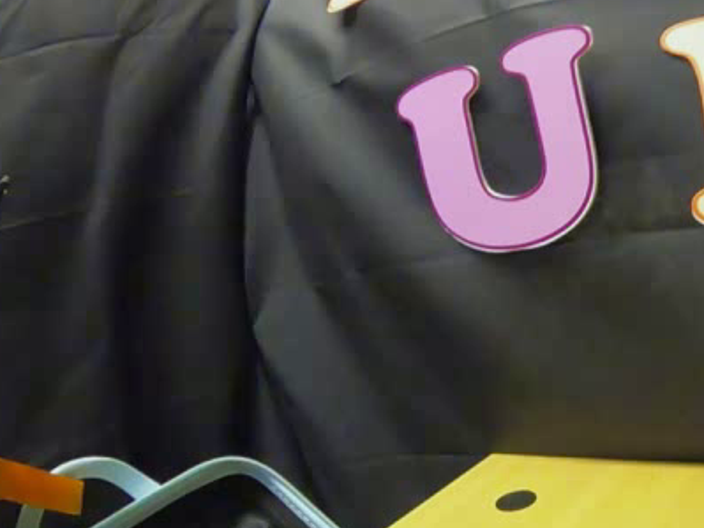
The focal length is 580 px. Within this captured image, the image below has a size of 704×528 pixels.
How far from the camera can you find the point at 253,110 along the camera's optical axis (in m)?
1.12

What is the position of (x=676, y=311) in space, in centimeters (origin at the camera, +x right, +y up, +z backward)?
(37.5, -5.4, -57.8)

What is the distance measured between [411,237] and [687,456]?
53.5cm

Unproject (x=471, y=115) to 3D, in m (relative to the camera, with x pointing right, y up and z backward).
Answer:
(0.145, 0.239, -0.779)

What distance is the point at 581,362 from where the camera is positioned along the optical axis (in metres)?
0.67

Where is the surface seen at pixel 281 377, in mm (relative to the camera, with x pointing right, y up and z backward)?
(-141, -227, -1073)

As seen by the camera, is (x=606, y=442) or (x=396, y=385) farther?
(x=396, y=385)

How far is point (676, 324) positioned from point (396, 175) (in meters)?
0.49

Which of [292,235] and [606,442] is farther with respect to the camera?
[292,235]

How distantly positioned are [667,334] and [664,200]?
0.19 m

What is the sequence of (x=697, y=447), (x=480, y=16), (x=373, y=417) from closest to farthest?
1. (x=697, y=447)
2. (x=480, y=16)
3. (x=373, y=417)

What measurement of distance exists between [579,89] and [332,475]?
86.9 centimetres

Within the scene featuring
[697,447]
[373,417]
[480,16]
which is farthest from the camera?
[373,417]

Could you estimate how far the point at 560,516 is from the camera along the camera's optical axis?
1.810ft

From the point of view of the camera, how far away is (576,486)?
24.00 inches

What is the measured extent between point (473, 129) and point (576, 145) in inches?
6.38

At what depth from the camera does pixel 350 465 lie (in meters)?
1.02

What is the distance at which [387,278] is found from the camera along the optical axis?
2.954 ft

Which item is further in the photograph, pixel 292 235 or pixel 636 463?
pixel 292 235

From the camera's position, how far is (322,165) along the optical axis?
993 millimetres

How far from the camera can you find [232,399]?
1.01 m

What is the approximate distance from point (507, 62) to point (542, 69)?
0.194 ft

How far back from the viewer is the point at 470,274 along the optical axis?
0.79 meters
